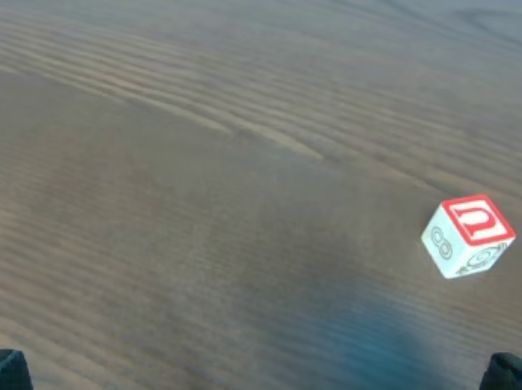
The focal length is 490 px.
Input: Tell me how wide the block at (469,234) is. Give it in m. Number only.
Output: 0.041
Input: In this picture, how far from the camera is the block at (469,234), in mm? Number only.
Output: 249
